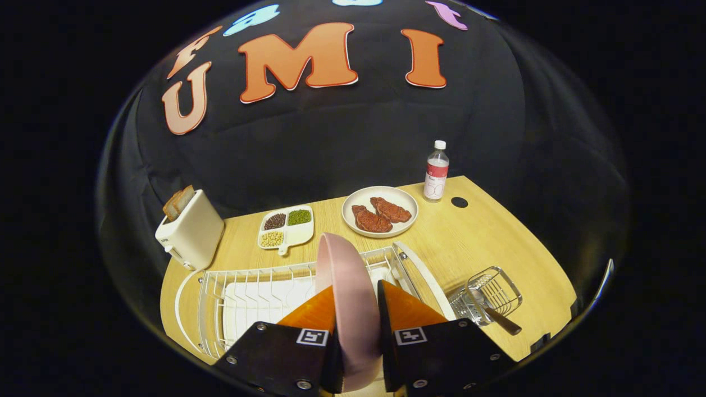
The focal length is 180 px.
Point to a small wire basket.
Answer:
(490, 298)

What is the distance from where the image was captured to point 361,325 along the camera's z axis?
0.245ft

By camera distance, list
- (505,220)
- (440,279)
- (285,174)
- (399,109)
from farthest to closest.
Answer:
(285,174)
(399,109)
(505,220)
(440,279)

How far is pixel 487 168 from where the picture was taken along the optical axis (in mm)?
624

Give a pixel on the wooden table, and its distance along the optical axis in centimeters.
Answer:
[490,244], 32.4 centimeters

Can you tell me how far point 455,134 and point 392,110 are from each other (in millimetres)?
261

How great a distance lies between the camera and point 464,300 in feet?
0.638

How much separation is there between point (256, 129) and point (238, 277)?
1.495ft

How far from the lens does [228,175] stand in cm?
52.6

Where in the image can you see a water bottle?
(436, 172)

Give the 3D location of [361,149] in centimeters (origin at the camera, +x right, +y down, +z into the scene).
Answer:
(2.5, -17.5, 54.7)

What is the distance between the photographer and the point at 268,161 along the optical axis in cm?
52.5

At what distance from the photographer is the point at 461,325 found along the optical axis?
55 millimetres

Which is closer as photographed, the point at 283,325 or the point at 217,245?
the point at 283,325

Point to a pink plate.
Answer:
[347, 289]

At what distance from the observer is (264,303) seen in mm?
264

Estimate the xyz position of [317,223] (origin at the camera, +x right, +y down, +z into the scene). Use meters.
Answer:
(-0.094, 0.074, 0.476)

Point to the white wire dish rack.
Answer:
(247,294)

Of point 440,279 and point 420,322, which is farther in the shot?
point 440,279

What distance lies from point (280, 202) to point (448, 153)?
643mm

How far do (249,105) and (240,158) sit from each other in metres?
0.194

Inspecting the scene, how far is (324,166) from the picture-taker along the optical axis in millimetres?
564
